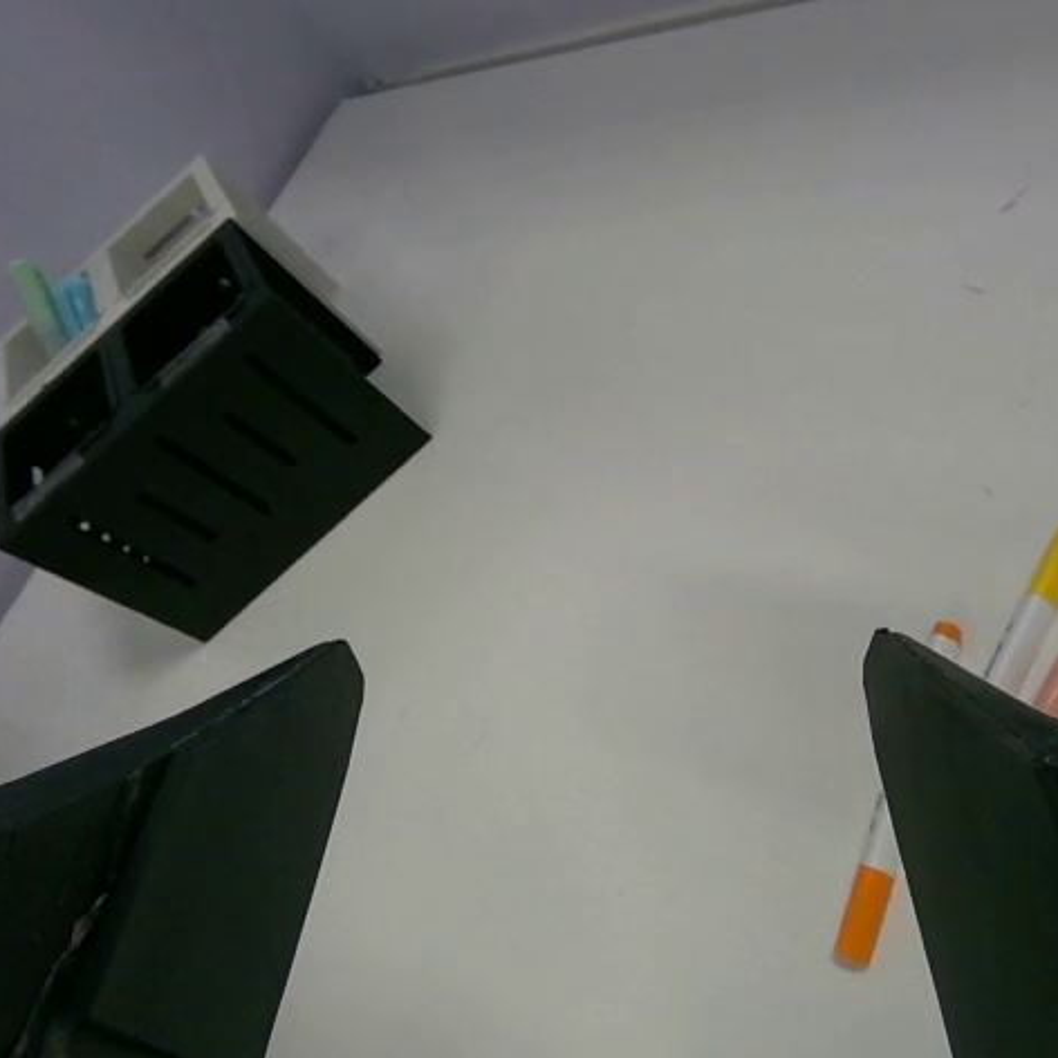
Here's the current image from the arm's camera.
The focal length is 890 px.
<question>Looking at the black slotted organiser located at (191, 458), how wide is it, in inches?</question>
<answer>about 8.1 in</answer>
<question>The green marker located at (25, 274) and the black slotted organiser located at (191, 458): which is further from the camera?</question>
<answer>the green marker</answer>
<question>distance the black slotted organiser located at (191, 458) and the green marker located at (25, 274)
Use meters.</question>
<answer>about 0.205 m</answer>
